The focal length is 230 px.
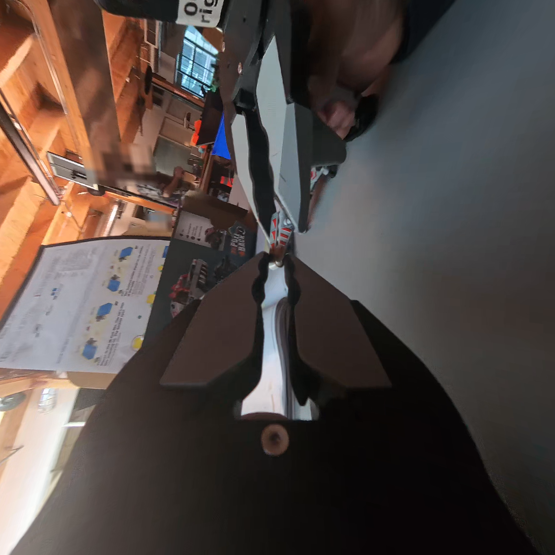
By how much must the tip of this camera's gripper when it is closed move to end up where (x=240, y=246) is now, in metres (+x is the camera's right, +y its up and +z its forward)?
(-0.066, 0.040, 0.263)

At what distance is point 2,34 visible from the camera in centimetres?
287.5

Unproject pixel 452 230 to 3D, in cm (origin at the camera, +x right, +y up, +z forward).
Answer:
(9.3, 2.5, 12.3)

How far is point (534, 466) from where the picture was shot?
3.16 inches

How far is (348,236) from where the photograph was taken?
19.9 centimetres

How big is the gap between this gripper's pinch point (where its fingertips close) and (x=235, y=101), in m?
0.119

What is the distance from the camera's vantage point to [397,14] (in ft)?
0.513

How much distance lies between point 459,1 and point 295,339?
244mm

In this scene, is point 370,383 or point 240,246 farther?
point 240,246

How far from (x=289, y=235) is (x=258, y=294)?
2.07 inches

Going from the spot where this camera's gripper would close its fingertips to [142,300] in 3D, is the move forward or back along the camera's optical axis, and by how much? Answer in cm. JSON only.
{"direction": "forward", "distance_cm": 31.5}

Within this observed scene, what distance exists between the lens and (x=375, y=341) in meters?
0.077

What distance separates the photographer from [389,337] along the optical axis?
3.10 inches

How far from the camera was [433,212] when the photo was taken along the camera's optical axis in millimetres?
135

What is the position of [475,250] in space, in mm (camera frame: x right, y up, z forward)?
(95, 13, 111)

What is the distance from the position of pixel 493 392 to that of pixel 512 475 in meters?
0.027

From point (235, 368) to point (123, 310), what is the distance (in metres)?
0.489

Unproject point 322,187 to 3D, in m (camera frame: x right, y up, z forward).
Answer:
(0.050, 0.100, 0.259)

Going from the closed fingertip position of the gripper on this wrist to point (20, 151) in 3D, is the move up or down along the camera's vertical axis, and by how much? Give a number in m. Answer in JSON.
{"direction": "up", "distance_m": 1.692}

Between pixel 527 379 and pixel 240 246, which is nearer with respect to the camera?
pixel 527 379

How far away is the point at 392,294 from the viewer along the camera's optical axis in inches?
5.78

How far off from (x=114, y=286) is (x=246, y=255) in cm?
29.7

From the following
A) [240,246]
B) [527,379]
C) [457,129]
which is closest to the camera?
[527,379]

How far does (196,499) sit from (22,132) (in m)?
5.021

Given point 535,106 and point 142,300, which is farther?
point 142,300

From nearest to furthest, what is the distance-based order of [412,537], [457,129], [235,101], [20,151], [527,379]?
[412,537], [527,379], [457,129], [235,101], [20,151]

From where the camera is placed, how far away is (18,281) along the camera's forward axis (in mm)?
4150
